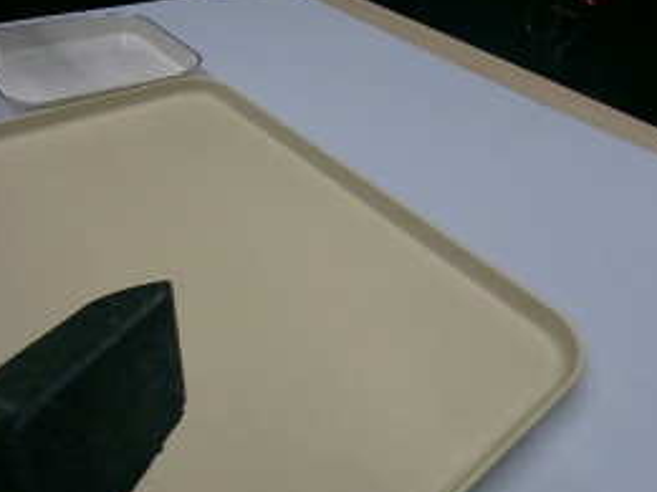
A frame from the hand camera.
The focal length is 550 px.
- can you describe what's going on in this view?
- a large beige tray with rounded corners sits on a pale table, with part of a white, dark-rimmed dish behind it at the upper left. a dark, blocky shape, probably part of the gripper, pokes in from the lower left. the tray looks empty in the part we can see, and the area past the table edge is very dark.
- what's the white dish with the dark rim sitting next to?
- the big beige tray
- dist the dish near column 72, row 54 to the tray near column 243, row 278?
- 339mm.
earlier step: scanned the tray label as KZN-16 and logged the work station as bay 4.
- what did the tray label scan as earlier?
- the tray label scanned as KZN-16.
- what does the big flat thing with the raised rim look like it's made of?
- it looks like it's made of smooth, hard plastic or something similar.
